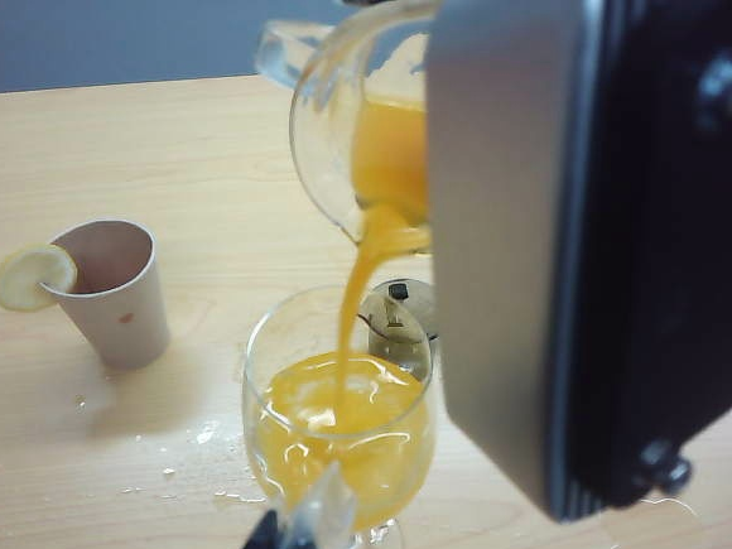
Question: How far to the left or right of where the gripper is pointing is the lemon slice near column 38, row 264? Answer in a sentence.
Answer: The left/right gap between the gripper fingers and the lemon slice near column 38, row 264 measures 18.1 cm left.

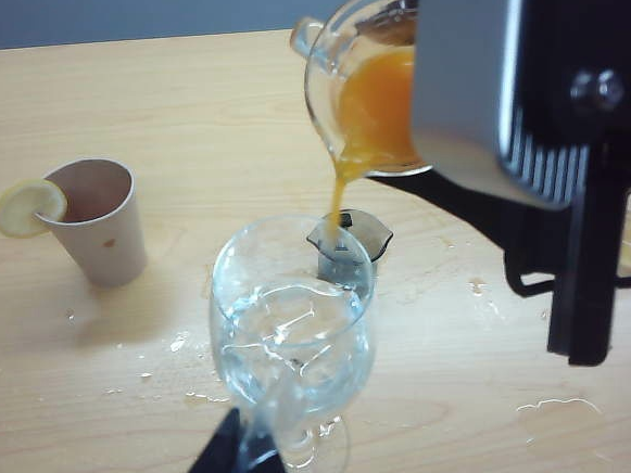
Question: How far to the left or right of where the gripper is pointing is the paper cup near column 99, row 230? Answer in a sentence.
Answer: The left/right gap between the gripper fingers and the paper cup near column 99, row 230 measures 13.8 cm left.

